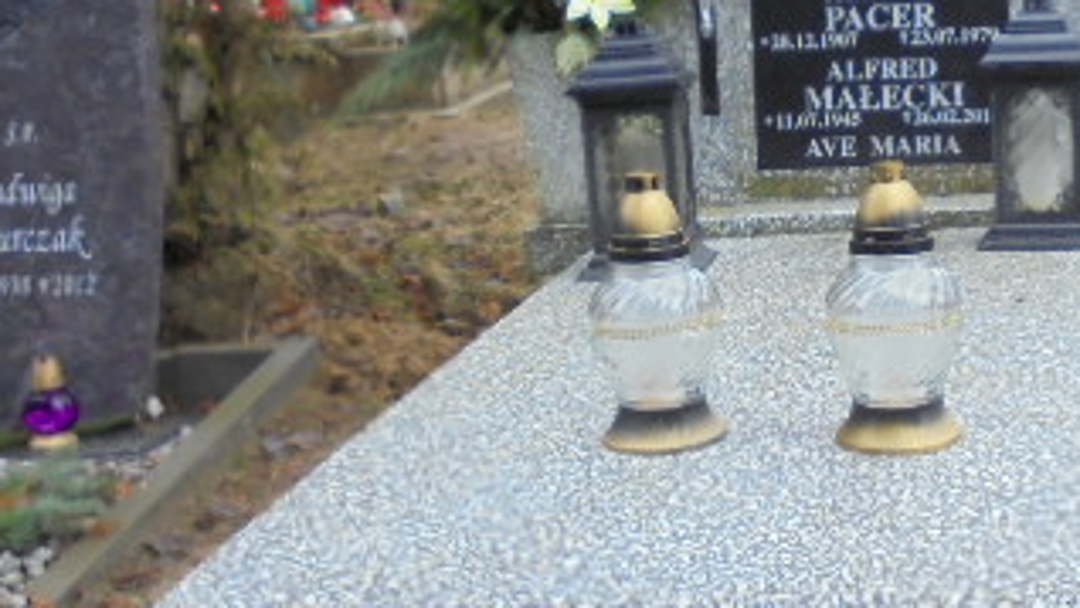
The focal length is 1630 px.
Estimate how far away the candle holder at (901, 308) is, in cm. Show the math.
Opposite edges: (894, 161), (894, 454)
Real size: about 27.9 cm
Apparent size = 454 - 161 = 293 px
Depth = focal length * real size / apparent size = 1630 * 27.9 / 293 = 155.2 cm
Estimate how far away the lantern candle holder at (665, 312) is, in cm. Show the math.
Opposite edges: (649, 172), (656, 454)
Real size: about 27.7 cm
Apparent size = sqrt((656 - 649)^2 + (454 - 172)^2) = 282 px
Depth = focal length * real size / apparent size = 1630 * 27.7 / 282 = 160.1 cm
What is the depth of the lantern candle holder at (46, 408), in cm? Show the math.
Opposite edges: (50, 353), (50, 451)
Real size: about 15.3 cm
Apparent size = 451 - 353 = 98 px
Depth = focal length * real size / apparent size = 1630 * 15.3 / 98 = 254.5 cm
